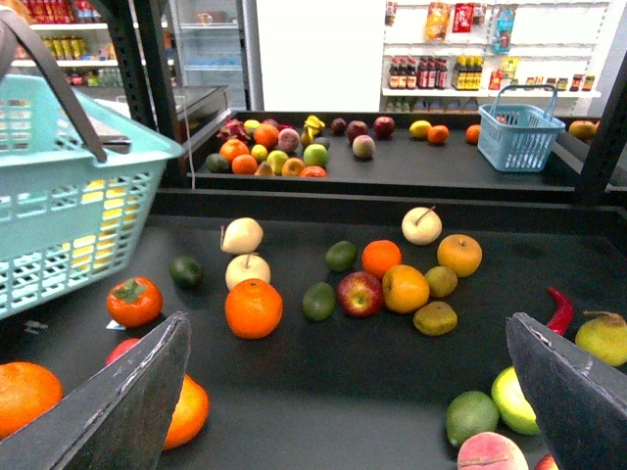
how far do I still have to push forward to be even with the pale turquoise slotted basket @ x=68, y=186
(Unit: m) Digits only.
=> 0.296
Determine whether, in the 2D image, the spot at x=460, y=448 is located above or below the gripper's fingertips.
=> below
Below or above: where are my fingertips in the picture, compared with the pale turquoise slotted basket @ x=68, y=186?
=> below
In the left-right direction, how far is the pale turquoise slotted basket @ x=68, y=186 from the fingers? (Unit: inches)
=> left: 10.3
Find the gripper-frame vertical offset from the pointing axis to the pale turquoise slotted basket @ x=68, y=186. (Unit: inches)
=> down: 3.2
